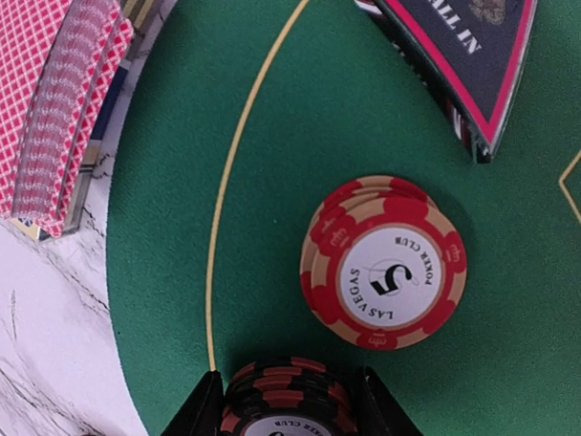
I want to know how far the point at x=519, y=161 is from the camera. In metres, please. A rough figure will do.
Roughly 0.08 metres from the viewpoint.
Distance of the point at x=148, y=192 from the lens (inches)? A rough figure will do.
Around 4 inches.
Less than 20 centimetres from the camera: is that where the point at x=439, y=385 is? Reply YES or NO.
YES
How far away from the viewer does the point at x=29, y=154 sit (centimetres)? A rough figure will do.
Roughly 6 centimetres from the viewpoint.
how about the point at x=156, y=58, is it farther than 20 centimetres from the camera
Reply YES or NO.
NO
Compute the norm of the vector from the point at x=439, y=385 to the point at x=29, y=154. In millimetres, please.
~139 millimetres
